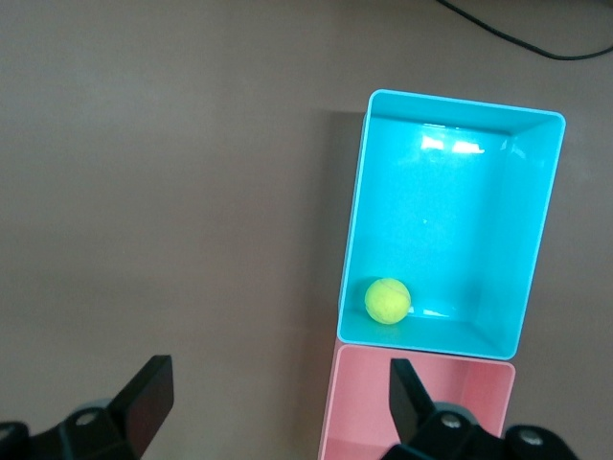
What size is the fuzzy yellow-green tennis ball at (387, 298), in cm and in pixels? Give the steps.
True size ≈ 6.7 cm
Edges: (387, 278), (387, 324)
Apparent size = 324 - 278 = 46 px
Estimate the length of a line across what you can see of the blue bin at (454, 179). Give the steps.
True size ≈ 32.4 cm
Edges: (433, 351), (467, 100)
Apparent size = √((467 - 433)² + (351 - 100)²) = 253 px
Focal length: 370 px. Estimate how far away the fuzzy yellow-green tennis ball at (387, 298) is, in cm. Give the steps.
Depth = focal length · true size / apparent size = 370 · 6.7 / 46 = 53.9 cm
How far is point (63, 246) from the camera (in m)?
0.56
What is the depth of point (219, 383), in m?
0.59
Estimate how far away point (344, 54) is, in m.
0.53
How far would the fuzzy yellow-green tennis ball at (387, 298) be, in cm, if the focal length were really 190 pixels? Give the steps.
Depth = focal length · true size / apparent size = 190 · 6.7 / 46 = 27.7 cm
